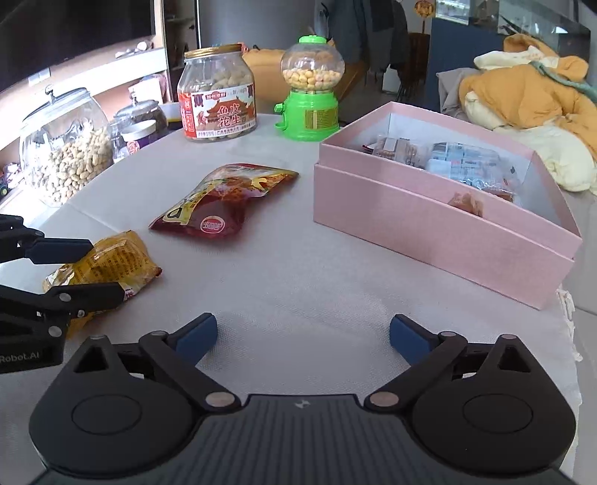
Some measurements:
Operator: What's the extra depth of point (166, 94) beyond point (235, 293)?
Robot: 169.3 cm
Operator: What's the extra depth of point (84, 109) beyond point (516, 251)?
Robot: 31.1 cm
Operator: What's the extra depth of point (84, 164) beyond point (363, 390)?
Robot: 35.0 cm
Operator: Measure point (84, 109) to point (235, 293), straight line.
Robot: 67.8 cm
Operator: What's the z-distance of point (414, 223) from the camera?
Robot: 17.6 cm
